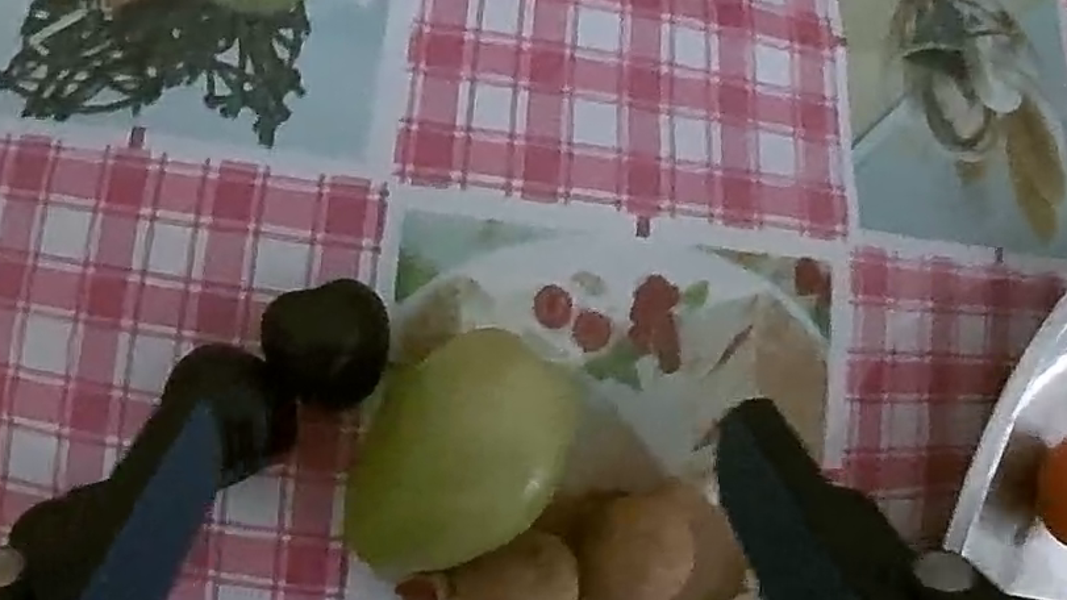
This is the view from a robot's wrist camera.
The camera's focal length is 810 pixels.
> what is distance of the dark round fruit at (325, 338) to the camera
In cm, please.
It's roughly 15.7 centimetres from the lens.
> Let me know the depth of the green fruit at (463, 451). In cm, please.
Roughly 14.1 centimetres.
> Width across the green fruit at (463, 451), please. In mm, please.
It's about 38 millimetres across.
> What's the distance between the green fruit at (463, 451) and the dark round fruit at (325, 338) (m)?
About 0.037 metres, straight-line.
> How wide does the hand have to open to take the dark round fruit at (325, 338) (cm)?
Probably around 2.6 centimetres.
